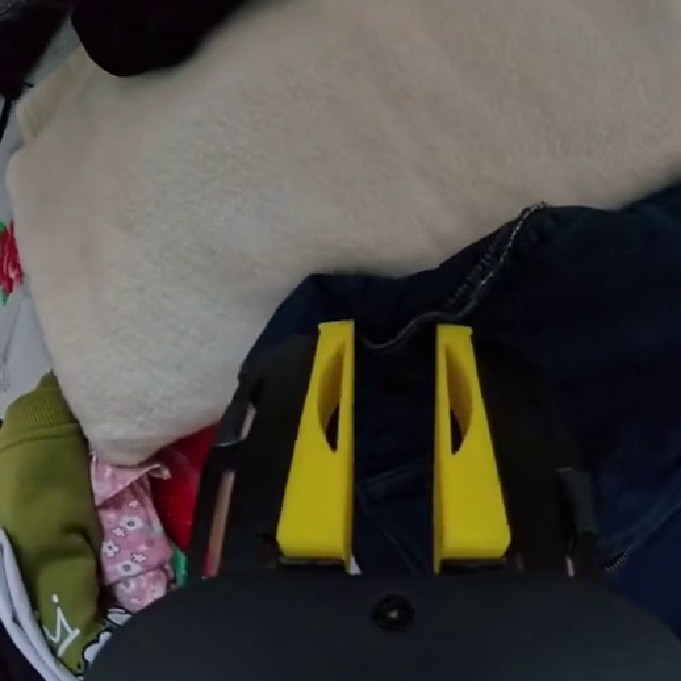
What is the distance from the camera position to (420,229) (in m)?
0.159

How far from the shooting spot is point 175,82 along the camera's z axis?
171 millimetres

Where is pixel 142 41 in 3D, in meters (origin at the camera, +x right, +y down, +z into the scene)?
(-0.119, -0.162, 0.152)

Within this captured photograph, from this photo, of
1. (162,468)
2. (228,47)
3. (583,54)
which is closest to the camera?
(583,54)

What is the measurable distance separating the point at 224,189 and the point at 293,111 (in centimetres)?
5.2

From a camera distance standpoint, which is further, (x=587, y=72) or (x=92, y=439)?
(x=92, y=439)

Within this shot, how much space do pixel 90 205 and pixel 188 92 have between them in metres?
0.090

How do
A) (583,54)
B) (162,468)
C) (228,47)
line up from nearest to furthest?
(583,54), (228,47), (162,468)

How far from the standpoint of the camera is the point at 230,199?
6.83 inches

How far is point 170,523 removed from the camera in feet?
0.791

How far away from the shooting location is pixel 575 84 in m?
0.131

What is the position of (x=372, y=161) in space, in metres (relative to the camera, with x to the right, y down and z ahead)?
(0.013, -0.082, 0.158)

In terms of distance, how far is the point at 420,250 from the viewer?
16.1cm

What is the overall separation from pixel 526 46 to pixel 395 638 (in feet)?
0.742

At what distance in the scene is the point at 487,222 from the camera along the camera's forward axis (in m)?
0.154

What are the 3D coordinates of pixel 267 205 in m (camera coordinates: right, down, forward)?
(-0.036, -0.064, 0.170)

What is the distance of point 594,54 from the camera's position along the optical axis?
0.124 metres

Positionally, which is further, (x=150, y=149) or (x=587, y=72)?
(x=150, y=149)

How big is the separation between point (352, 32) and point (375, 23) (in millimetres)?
13

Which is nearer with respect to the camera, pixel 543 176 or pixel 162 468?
pixel 543 176

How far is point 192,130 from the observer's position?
0.173 metres

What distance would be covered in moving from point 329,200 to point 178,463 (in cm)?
19.2

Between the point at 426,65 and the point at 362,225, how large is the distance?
8.7 centimetres
